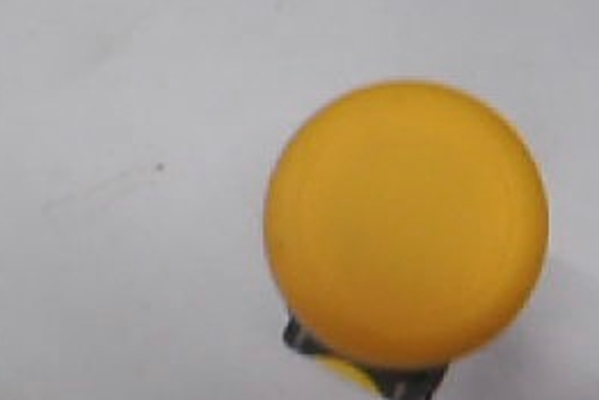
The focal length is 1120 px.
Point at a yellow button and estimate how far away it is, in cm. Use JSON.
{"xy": [408, 202], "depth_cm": 15.0}
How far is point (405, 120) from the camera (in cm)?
15.2
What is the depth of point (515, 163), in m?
0.15
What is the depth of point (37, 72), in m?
0.23
